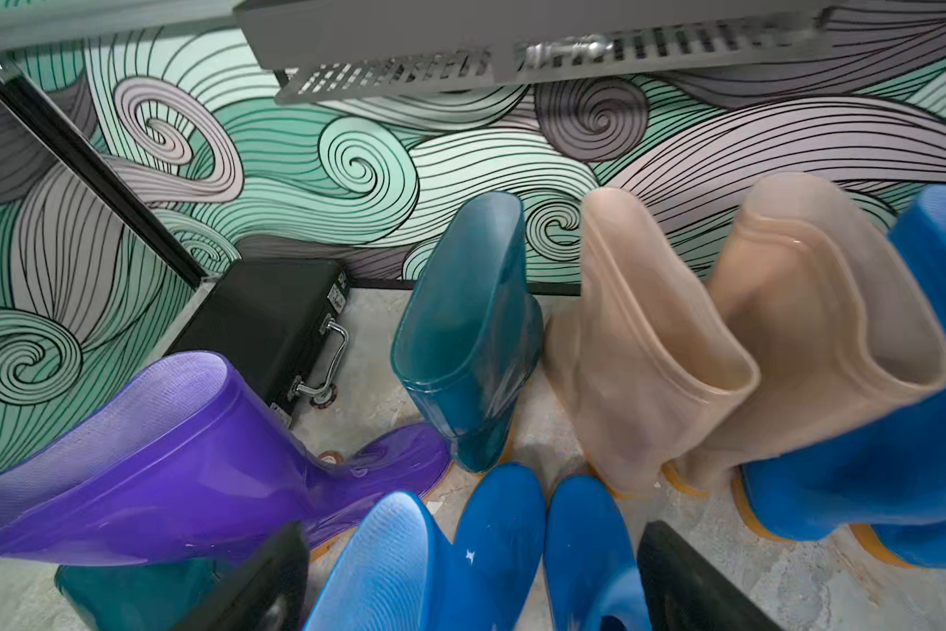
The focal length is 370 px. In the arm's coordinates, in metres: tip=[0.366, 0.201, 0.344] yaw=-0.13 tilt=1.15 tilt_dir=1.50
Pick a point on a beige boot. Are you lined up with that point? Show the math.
Beige boot: pixel (815, 293)
Spot straight below the gripper: (521, 628)
Gap right in the picture ≈ 0.186 m
Gap up in the picture ≈ 0.128 m
Picture right, in the arm's axes = (cos(yaw), sin(yaw)) = (cos(-0.13), sin(-0.13)) = (0.992, -0.130)
Picture up, in the arm's axes = (-sin(yaw), cos(yaw)) = (0.130, 0.992)
Move = gap right × picture right + gap up × picture up = 0.186 × (0.992, -0.130) + 0.128 × (0.130, 0.992) = (0.201, 0.103) m
Goal = tip + move = (0.366, 0.201) + (0.201, 0.103) = (0.567, 0.304) m
Distance to move = √(0.201² + 0.103²) = 0.226 m
Lined up (within 0.02 m)? 0.226 ≥ 0.02, so no
